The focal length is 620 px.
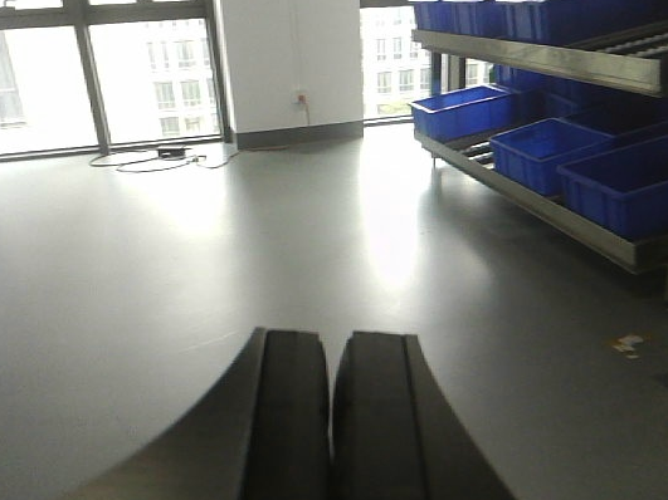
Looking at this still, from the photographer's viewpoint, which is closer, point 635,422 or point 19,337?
point 635,422

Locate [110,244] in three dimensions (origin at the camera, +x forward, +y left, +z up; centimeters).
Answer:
(264.6, 95.8, 2.4)

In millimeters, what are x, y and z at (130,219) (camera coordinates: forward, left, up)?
(2928, 965, 146)

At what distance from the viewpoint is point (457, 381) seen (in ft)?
5.62

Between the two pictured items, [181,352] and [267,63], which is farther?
[267,63]

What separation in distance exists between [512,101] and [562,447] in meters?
2.03

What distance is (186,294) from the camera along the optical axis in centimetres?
219.1

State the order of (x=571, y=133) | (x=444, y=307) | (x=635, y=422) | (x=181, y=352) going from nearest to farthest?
(x=635, y=422) < (x=181, y=352) < (x=444, y=307) < (x=571, y=133)

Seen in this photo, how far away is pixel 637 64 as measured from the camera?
1.76 meters

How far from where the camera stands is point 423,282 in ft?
7.33

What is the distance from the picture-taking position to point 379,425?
9.2cm

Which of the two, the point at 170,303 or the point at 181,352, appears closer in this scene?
the point at 181,352

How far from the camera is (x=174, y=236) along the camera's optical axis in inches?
106.10

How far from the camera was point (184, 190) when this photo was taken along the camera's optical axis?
3.33 meters

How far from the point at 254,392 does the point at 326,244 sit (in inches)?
97.20

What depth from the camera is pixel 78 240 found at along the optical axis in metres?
2.71

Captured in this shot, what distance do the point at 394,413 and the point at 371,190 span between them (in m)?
3.10

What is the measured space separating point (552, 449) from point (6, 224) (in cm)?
261.5

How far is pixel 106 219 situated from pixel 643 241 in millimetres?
2263

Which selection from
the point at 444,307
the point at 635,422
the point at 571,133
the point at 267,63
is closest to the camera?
the point at 635,422

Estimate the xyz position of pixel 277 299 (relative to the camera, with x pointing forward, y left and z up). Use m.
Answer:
(2.133, 0.194, -0.171)

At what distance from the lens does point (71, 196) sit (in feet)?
10.80

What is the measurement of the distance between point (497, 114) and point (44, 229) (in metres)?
2.23
